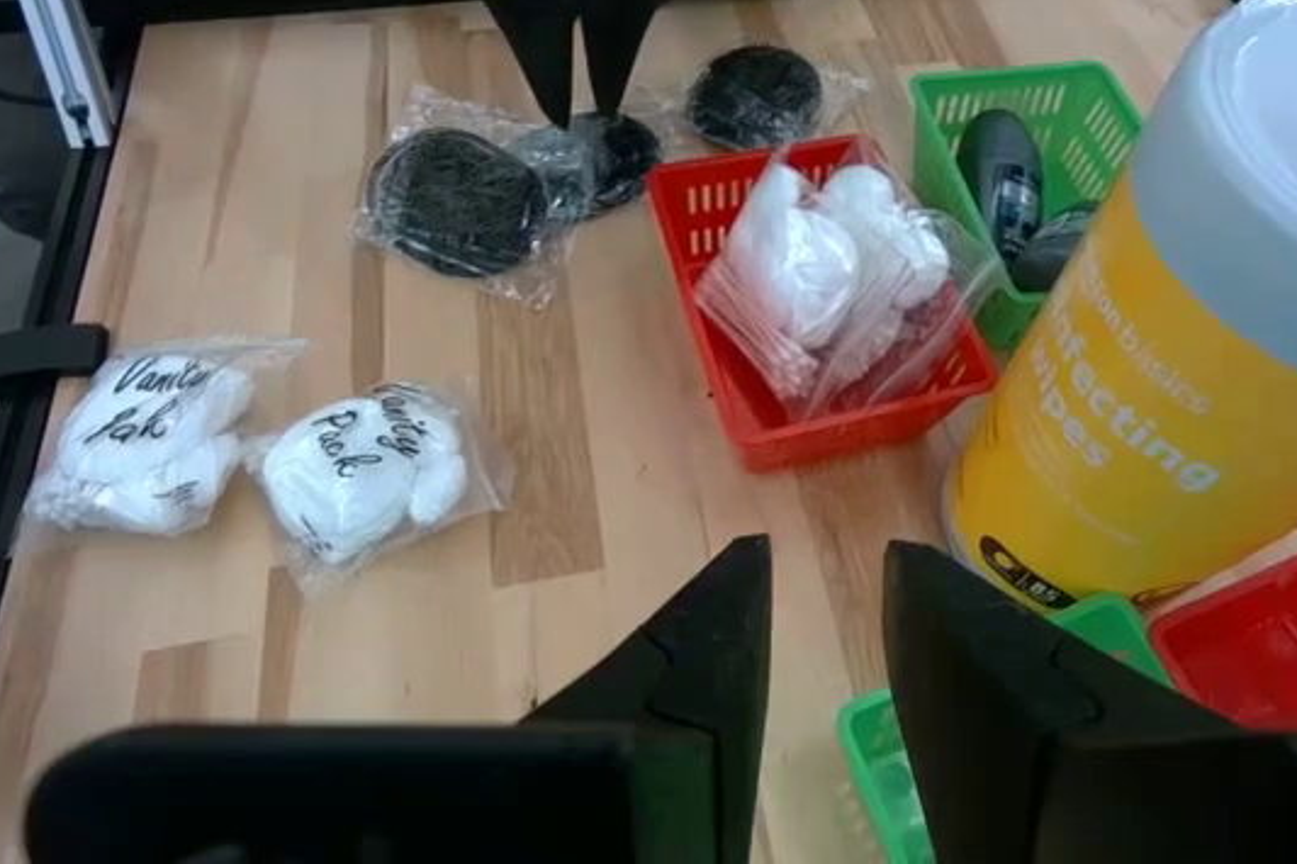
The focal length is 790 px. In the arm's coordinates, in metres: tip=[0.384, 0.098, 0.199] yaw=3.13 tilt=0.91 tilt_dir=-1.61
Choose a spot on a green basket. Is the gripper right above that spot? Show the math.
Green basket: pixel (1069, 98)
Going straight down, the gripper lands at: (756, 780)
Gap right in the picture ≈ 0.170 m
Gap up in the picture ≈ 0.341 m
Picture right, in the arm's axes = (cos(yaw), sin(yaw)) = (cos(3.13), sin(3.13)) = (-1.000, 0.012)
Picture up, in the arm's axes = (-sin(yaw), cos(yaw)) = (-0.012, -1.000)
Move = gap right × picture right + gap up × picture up = 0.170 × (-1.000, 0.012) + 0.341 × (-0.012, -1.000) = (-0.174, -0.339) m
New position = tip + move = (0.384, 0.098) + (-0.174, -0.339) = (0.210, -0.241) m
Distance to move = √((-0.174)² + (-0.339)²) = 0.381 m
Lined up (within 0.02 m)? 0.381 ≥ 0.02, so no
